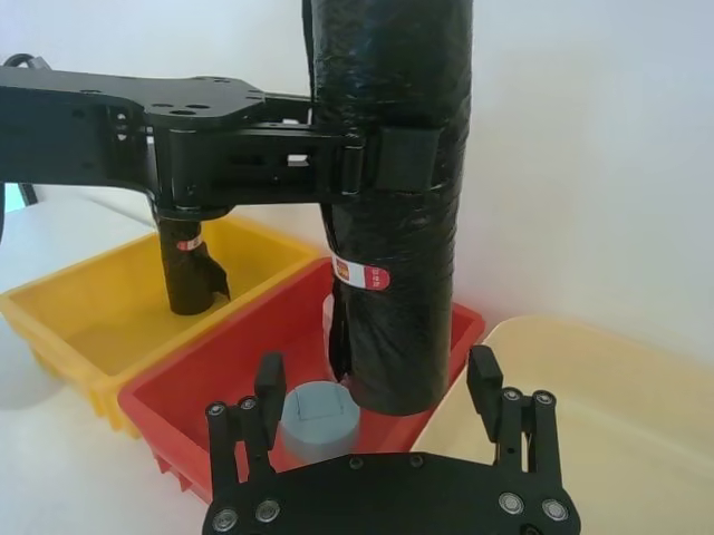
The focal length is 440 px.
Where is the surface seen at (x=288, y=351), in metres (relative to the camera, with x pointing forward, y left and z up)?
(0.432, 0.069, -0.083)

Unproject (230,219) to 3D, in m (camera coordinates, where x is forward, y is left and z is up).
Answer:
(0.522, 0.153, 0.057)

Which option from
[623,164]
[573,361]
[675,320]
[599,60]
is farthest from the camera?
[573,361]

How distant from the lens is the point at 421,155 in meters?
0.128

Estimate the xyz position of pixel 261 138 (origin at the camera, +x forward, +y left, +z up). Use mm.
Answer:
(107, 24, 31)

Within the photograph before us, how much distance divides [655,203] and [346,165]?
0.940ft

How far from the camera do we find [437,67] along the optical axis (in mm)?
121

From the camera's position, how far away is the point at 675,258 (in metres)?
0.317

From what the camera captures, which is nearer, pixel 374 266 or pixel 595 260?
pixel 374 266

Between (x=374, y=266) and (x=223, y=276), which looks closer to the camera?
(x=374, y=266)

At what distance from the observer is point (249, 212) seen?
536 millimetres

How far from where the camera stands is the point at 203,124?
10.0 cm

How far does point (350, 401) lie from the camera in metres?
0.279

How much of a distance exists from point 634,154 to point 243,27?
0.361m

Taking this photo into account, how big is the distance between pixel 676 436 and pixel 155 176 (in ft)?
1.395

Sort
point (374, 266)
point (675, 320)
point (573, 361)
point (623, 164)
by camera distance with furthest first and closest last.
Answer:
point (573, 361)
point (675, 320)
point (623, 164)
point (374, 266)

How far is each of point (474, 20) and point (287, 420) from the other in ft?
0.999

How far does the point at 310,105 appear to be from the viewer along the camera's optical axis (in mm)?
167

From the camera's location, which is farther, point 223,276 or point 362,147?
point 223,276

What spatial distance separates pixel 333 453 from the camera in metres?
0.263

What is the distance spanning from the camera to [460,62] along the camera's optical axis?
0.407ft

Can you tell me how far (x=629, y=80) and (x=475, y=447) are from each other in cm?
28.6

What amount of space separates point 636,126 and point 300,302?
31.1 centimetres
